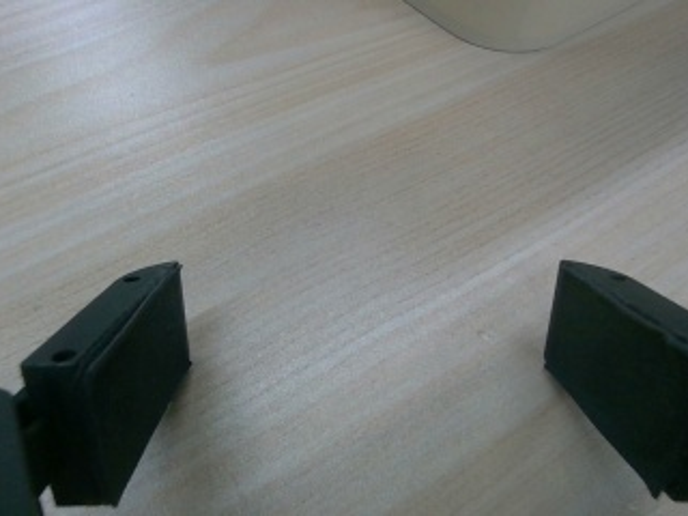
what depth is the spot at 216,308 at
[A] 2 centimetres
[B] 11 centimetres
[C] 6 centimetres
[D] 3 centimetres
[B] 11 centimetres
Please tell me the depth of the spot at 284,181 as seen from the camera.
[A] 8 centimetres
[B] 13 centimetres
[B] 13 centimetres
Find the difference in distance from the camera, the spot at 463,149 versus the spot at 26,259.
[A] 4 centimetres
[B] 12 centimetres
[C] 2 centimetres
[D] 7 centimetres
[C] 2 centimetres
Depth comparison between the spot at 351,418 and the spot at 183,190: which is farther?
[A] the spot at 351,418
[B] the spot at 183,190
[B] the spot at 183,190
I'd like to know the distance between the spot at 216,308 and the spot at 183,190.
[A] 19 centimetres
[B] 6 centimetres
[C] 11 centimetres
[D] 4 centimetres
[D] 4 centimetres
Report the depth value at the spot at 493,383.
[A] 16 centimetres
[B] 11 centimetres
[B] 11 centimetres
